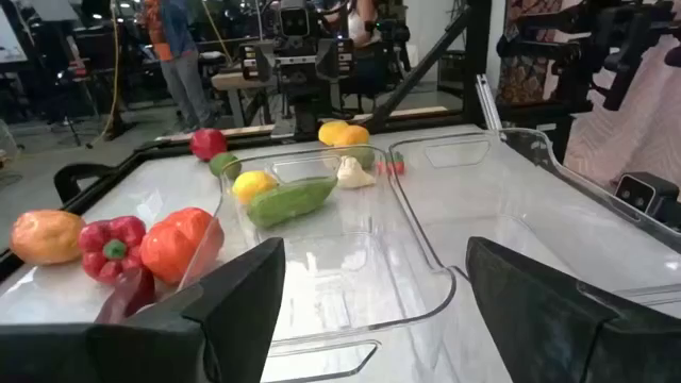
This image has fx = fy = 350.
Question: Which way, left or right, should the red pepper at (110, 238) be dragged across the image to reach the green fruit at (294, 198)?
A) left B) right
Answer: B)

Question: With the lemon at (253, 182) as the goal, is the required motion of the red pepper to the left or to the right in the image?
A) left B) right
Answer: B)

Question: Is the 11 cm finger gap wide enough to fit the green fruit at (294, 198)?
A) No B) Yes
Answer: B)

